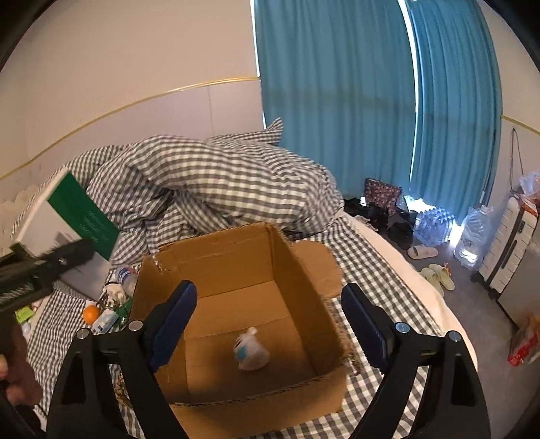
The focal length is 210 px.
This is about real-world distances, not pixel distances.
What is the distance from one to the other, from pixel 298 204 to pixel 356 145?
1529 millimetres

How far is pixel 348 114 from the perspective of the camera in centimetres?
141.8

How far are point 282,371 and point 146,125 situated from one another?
145.6 centimetres

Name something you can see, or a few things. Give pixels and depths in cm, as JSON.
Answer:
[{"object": "checked bed cover", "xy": [368, 270], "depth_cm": 42.1}, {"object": "white toy bear", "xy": [250, 350], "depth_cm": 26.8}, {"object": "plastic bottle", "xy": [126, 278], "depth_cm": 41.8}, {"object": "cardboard box", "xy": [304, 277], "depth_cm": 26.2}, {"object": "crumpled checked duvet", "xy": [219, 182], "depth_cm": 36.7}]

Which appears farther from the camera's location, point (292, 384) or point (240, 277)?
point (240, 277)

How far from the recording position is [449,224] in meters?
1.232

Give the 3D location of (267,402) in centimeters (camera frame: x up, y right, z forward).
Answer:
(-15.4, -0.3, 13.5)

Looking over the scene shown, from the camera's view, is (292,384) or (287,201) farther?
(287,201)

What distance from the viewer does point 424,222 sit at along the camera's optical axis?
1.314 metres

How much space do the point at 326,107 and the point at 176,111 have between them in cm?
106.9

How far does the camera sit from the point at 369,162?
1.708m

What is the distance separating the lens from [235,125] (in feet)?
4.047

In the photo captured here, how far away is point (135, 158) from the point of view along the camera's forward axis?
0.397 m

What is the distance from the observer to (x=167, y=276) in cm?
36.8

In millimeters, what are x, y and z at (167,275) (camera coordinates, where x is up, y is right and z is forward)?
(-96, -201, 367)

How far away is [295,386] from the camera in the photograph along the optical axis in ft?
0.457

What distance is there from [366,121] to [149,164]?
1.704 metres

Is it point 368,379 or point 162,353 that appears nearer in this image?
point 162,353
